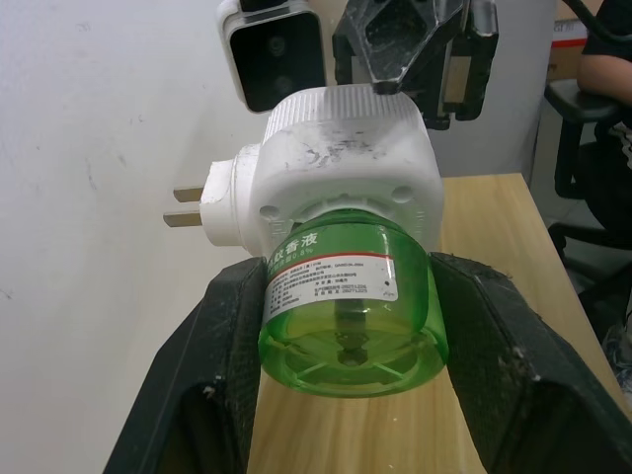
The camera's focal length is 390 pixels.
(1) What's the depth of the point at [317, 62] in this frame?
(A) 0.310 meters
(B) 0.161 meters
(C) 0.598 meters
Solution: B
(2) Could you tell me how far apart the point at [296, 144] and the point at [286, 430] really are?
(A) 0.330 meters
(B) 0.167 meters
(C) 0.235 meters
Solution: C
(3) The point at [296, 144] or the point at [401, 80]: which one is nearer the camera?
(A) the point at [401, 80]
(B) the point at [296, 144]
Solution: A
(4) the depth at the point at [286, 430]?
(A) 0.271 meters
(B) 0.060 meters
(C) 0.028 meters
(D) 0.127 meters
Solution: A
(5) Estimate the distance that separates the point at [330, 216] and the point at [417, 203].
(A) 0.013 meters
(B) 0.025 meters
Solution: B
